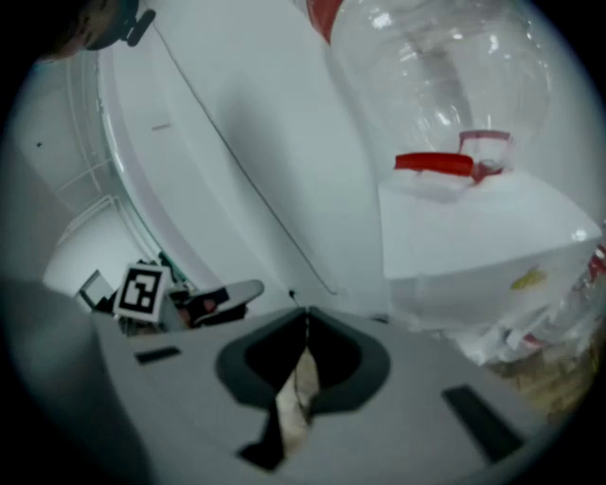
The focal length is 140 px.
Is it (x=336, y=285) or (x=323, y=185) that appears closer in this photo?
(x=323, y=185)

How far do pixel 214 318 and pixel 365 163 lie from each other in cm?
39.6

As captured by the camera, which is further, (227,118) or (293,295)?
(293,295)

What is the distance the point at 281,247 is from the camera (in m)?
0.610

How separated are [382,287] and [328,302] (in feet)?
1.089

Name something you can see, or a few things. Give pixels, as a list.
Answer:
- white box (473,237)

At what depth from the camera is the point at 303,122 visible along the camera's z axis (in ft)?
0.948

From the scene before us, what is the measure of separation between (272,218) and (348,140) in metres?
0.363

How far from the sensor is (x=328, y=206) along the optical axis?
1.328ft

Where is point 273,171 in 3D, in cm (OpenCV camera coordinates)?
(-9.6, -20.8, 40.5)

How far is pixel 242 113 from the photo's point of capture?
1.032 ft

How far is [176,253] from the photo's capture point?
0.441 meters

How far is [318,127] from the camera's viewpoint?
0.285m

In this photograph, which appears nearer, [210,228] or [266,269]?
[210,228]

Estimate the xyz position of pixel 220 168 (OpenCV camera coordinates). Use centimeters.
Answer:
(-32.8, -28.0, 47.3)

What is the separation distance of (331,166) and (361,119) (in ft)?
0.418

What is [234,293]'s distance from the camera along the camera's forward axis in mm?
176

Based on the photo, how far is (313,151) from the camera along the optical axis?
1.068 ft
